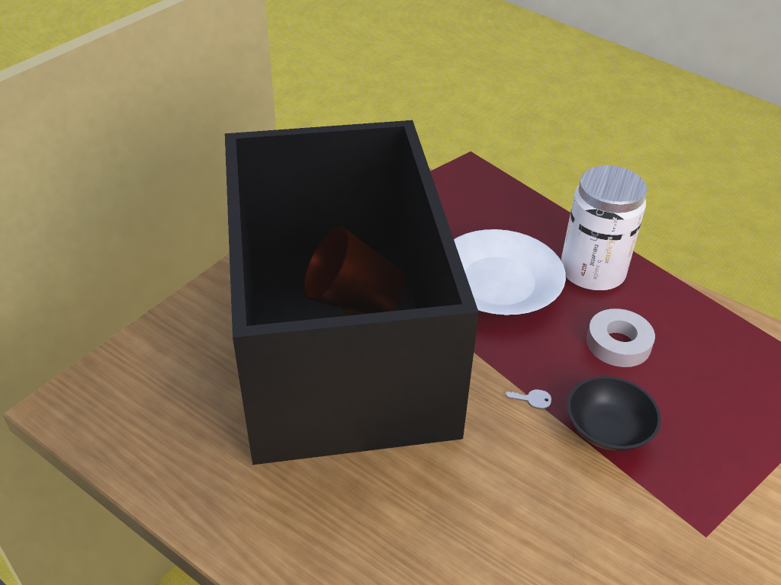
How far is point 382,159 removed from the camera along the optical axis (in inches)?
36.41

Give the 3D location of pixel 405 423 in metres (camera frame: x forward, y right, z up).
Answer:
(0.779, 0.014, -0.121)

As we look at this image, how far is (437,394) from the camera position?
2.487ft

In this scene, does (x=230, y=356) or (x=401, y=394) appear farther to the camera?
(x=230, y=356)

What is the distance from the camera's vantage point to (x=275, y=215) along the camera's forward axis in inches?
37.52

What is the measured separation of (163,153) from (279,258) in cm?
27.5

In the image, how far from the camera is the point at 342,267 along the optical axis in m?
0.81

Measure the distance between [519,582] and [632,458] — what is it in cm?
17.5

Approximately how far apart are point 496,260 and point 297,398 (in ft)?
1.18

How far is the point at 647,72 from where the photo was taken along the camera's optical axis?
312.1 centimetres

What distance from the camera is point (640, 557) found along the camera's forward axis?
72.1 centimetres

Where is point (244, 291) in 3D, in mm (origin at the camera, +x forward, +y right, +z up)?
(707, -122, 1)

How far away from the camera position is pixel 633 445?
774 mm

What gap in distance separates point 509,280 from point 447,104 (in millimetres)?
2058

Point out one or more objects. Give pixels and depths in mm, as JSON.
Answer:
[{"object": "plate", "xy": [509, 271], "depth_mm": 983}, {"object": "jar", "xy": [603, 227], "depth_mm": 899}]

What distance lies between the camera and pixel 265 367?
69.7 centimetres

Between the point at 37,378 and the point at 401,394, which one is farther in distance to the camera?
the point at 37,378

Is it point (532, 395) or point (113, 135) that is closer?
point (532, 395)
